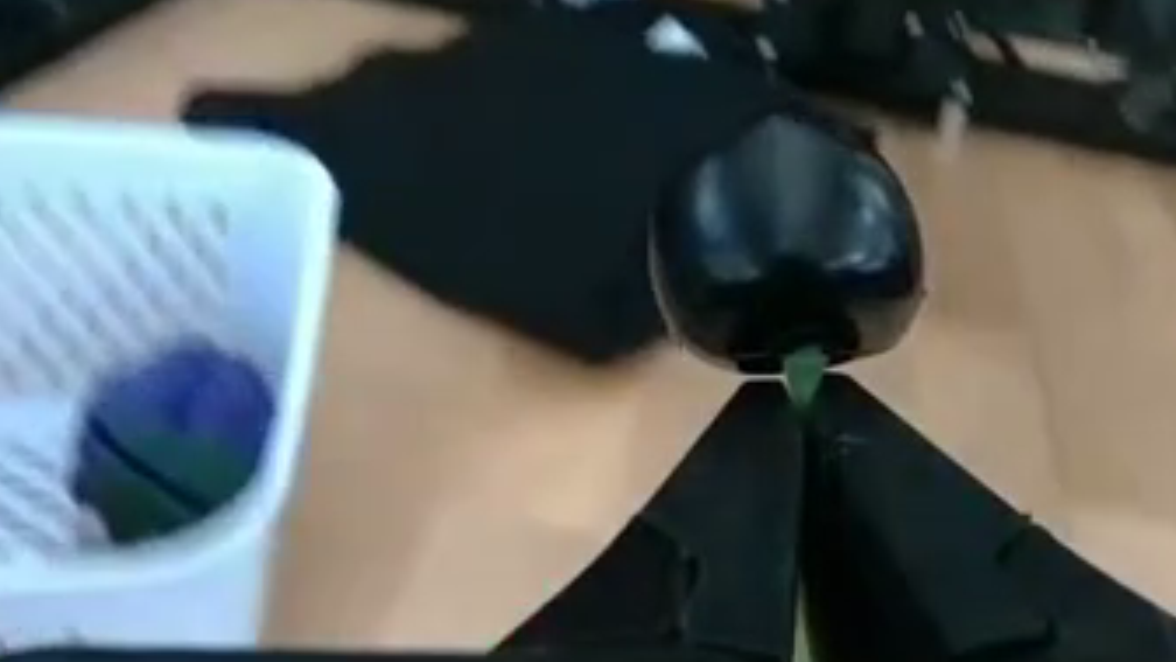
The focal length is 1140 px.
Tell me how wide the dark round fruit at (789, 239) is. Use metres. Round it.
0.03
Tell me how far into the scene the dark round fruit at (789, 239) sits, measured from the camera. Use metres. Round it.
0.11
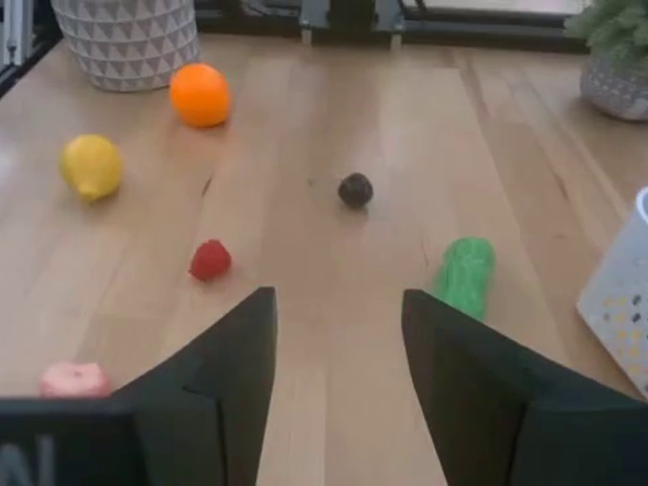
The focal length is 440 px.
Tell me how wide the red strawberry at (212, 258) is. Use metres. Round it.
0.03
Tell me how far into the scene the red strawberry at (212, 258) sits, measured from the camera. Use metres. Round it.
0.28
